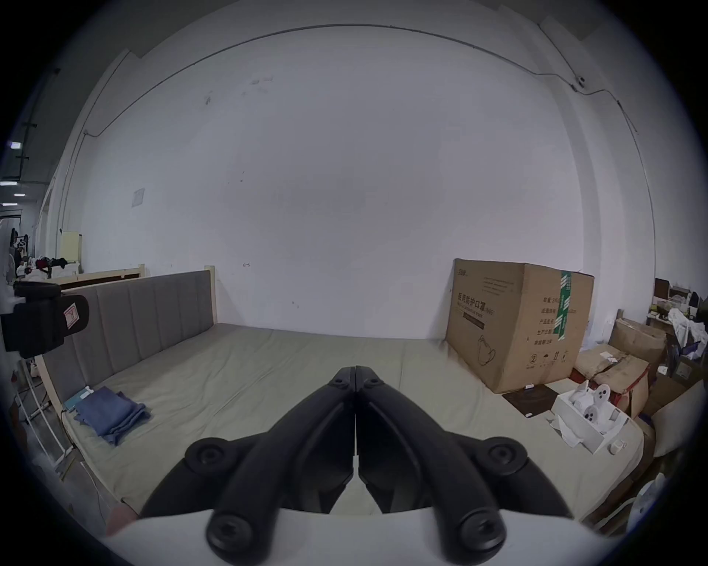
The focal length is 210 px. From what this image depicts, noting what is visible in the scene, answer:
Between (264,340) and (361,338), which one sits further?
(361,338)

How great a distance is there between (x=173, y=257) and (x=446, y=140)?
2.083 m

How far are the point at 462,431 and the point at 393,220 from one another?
1.036 m

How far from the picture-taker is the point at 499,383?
1.970 ft

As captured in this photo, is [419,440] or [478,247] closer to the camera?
[419,440]

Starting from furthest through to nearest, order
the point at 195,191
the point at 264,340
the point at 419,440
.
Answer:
the point at 195,191
the point at 264,340
the point at 419,440

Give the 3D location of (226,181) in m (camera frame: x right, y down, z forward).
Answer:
(-0.845, -0.677, 1.126)

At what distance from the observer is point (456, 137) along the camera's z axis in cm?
103.6

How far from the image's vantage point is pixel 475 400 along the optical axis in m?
0.575

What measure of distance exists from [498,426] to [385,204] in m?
1.141

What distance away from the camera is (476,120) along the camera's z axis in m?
1.002

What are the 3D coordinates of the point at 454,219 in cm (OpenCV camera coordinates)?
(59.2, -37.5, 111.2)

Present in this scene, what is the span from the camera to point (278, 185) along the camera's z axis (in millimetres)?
1123

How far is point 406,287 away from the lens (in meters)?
1.171

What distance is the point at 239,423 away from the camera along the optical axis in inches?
16.94

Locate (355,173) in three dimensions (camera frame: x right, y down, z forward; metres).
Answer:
(0.011, -0.633, 1.102)

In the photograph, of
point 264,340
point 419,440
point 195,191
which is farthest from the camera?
point 195,191

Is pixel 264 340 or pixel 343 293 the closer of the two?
pixel 264 340

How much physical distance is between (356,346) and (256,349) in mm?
504

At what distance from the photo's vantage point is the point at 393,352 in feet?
3.254

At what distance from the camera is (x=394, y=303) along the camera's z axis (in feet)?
3.882

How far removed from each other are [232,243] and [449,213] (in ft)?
4.405

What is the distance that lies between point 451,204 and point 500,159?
1.876 ft
